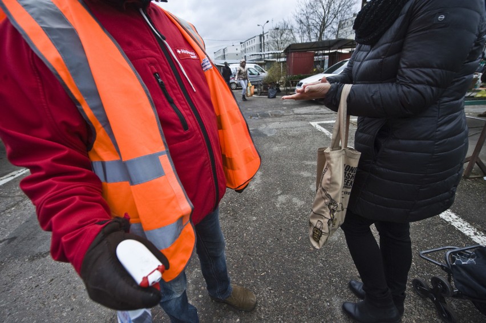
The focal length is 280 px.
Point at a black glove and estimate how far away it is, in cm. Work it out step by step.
Pixel: (113, 272)
Edges: (103, 228), (129, 310)
Size in pixels = √((129 - 103)² + (310 - 228)²) = 86 px
Actual size ≈ 16.9 cm
Distance from the camera = focal length · actual size / size in pixels = 280 · 16.9 / 86 = 55.0 cm
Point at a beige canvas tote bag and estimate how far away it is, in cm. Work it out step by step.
Pixel: (333, 179)
Edges: (320, 247), (351, 84)
Size in pixels = √((351 - 320)² + (247 - 84)²) = 166 px
Actual size ≈ 55.1 cm
Distance from the camera = focal length · actual size / size in pixels = 280 · 55.1 / 166 = 92.9 cm
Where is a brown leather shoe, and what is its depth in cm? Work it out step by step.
Pixel: (240, 299)
Edges: (211, 296), (256, 301)
Size in pixels = √((256 - 211)² + (301 - 296)²) = 45 px
Actual size ≈ 19.8 cm
Distance from the camera = focal length · actual size / size in pixels = 280 · 19.8 / 45 = 123.2 cm
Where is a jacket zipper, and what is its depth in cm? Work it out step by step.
Pixel: (191, 107)
Edges: (145, 11), (217, 206)
Size in pixels = √((217 - 145)² + (206 - 11)²) = 208 px
Actual size ≈ 57.7 cm
Distance from the camera = focal length · actual size / size in pixels = 280 · 57.7 / 208 = 77.7 cm
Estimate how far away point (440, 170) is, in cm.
85.8
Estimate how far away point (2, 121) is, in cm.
56.4
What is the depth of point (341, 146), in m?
0.92
